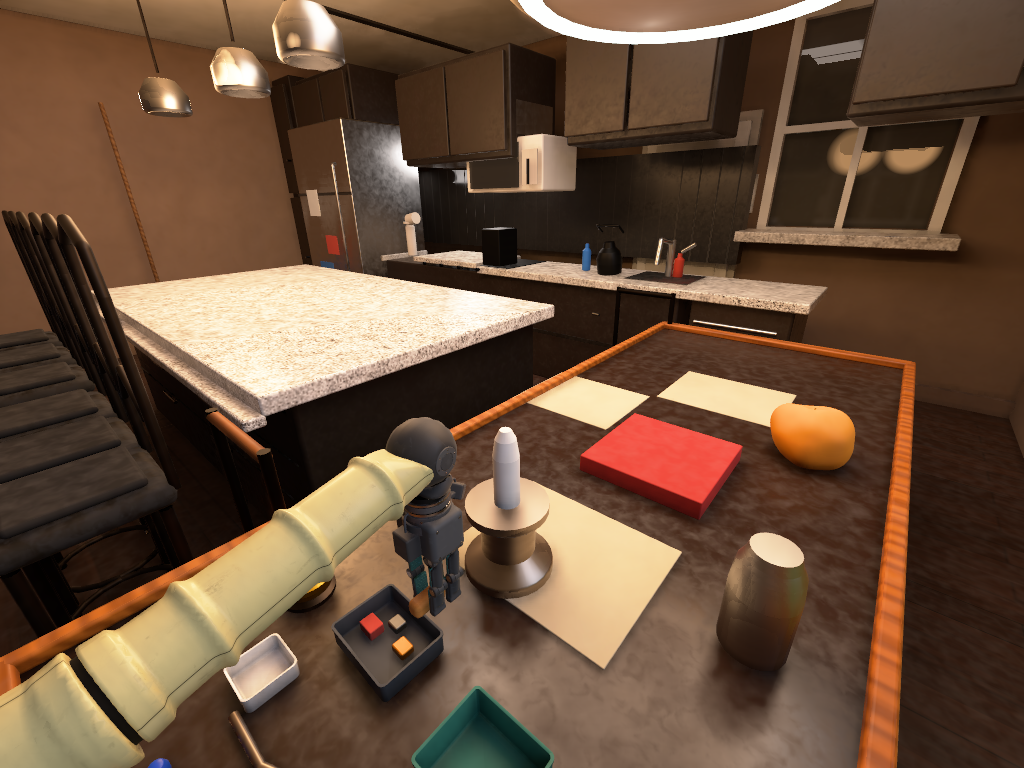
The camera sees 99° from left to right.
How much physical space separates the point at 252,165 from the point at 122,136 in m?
1.168

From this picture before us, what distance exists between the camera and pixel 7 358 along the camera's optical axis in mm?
2275

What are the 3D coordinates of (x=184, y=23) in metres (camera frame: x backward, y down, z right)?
(-3.970, -3.247, -2.950)

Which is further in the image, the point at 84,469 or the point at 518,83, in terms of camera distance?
the point at 518,83

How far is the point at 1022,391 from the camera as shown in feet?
9.920

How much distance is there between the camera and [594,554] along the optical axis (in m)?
1.019

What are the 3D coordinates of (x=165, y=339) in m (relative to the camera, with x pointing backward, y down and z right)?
(-1.956, -0.197, -1.538)

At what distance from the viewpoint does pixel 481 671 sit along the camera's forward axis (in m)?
0.780

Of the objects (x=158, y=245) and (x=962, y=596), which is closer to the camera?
(x=962, y=596)

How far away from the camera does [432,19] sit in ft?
13.079

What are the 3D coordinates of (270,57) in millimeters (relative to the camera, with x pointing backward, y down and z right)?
(-4954, -3669, -2714)

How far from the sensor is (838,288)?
11.792ft

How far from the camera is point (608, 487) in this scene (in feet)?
4.149

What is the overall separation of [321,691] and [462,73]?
4037mm

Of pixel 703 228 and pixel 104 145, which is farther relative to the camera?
pixel 104 145

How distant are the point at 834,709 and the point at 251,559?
0.900 meters

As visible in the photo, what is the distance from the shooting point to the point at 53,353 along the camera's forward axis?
234.2cm

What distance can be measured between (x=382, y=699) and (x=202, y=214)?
19.167 feet

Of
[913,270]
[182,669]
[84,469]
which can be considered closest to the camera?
[182,669]

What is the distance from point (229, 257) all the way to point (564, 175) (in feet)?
13.496

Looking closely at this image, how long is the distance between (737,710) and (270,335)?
205.7 centimetres

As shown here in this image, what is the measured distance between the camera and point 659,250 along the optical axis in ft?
10.129

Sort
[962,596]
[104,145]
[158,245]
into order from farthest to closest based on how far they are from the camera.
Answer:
[158,245], [104,145], [962,596]
